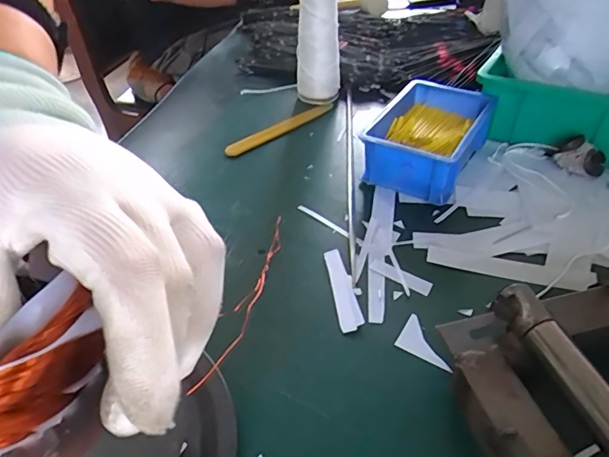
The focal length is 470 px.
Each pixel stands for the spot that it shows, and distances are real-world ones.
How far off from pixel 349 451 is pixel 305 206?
23.5 centimetres

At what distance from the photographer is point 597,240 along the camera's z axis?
39.9 cm

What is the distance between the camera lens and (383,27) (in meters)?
0.72

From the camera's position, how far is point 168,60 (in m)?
1.17

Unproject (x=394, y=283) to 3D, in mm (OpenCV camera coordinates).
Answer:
(73, 44, 379)

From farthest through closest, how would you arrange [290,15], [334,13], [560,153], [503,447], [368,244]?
[290,15], [334,13], [560,153], [368,244], [503,447]

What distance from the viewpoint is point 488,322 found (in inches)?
12.21

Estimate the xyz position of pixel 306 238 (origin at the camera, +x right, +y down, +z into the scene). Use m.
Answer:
(0.002, 0.010, 0.430)

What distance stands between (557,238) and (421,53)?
37.2 cm

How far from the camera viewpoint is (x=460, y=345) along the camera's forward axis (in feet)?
0.97

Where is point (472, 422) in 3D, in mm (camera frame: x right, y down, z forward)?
(98, 113, 273)

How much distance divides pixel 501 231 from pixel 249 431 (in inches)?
10.83

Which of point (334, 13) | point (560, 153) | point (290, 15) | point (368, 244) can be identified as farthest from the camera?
point (290, 15)

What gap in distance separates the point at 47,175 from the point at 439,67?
23.08 inches

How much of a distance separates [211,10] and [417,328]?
0.95m

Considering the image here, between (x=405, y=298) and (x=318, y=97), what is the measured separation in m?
0.33

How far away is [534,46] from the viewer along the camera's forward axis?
20.14 inches

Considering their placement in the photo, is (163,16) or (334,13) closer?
(334,13)

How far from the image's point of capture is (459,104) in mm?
524

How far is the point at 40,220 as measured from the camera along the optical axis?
0.491 ft

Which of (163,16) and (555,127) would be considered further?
(163,16)

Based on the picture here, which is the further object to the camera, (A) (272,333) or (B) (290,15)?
(B) (290,15)

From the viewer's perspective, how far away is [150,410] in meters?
0.13
